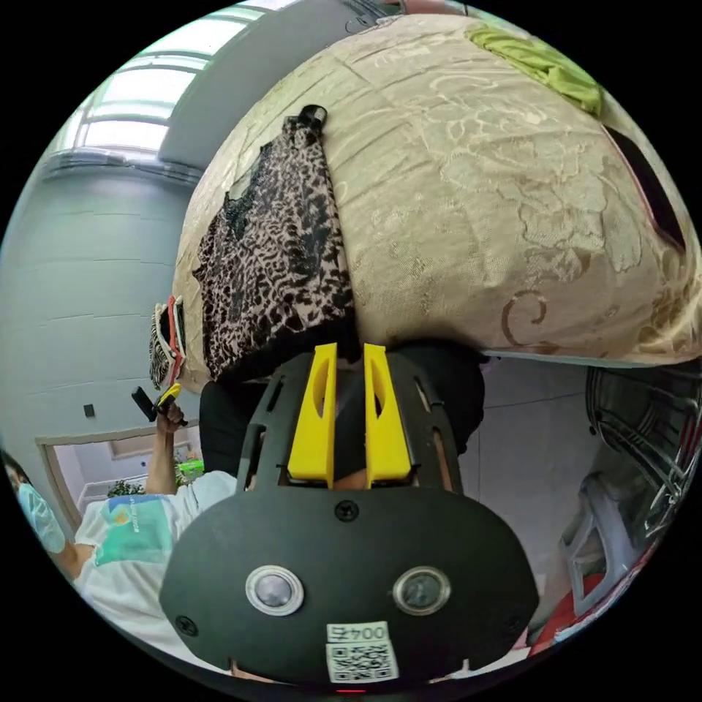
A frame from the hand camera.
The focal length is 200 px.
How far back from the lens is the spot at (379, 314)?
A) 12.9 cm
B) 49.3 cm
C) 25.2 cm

C

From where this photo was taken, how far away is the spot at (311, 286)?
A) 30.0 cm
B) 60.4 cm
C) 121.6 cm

A

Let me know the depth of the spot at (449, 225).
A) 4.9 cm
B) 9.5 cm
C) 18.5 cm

C

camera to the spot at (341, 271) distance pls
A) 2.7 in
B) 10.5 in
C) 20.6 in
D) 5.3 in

B

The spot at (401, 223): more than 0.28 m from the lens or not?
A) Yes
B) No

B

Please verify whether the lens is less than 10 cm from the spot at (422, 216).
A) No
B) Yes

A

